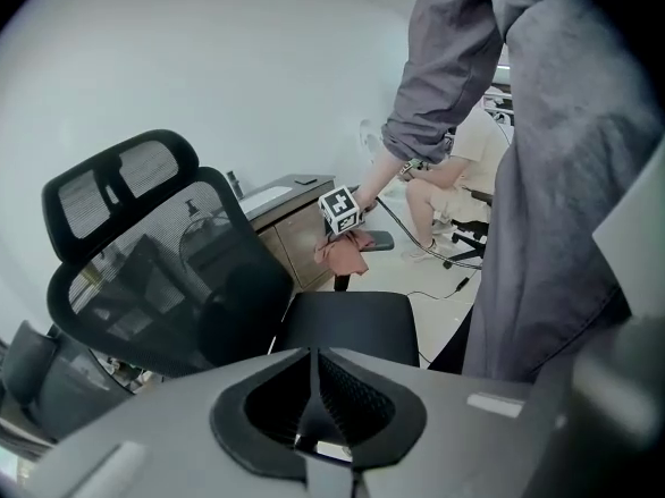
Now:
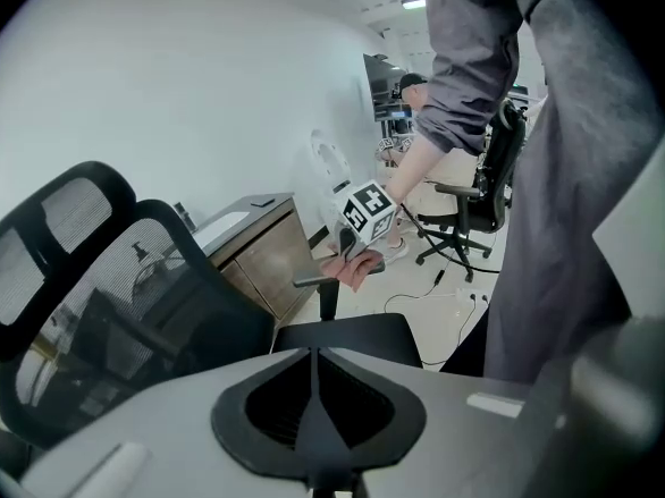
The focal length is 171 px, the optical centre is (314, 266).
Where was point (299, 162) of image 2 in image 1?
[345, 149]
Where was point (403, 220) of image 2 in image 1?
[439, 222]
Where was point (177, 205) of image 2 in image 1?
[229, 174]
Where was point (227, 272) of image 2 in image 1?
[264, 236]
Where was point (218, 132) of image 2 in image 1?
[272, 112]
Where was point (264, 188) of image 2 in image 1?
[309, 169]
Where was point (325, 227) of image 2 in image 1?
hidden
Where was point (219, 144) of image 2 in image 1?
[272, 123]
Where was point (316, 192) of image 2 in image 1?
[357, 179]
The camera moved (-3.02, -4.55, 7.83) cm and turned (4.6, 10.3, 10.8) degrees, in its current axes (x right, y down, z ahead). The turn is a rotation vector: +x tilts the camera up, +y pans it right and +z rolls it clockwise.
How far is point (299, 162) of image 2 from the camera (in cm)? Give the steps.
Match in image 1: (345, 149)
Lens distortion: too large to triangulate
Depth by eye ≈ 118.4 cm
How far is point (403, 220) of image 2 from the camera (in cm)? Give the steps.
Match in image 1: (439, 222)
Lens distortion: too large to triangulate
Depth by eye ≈ 145.9 cm
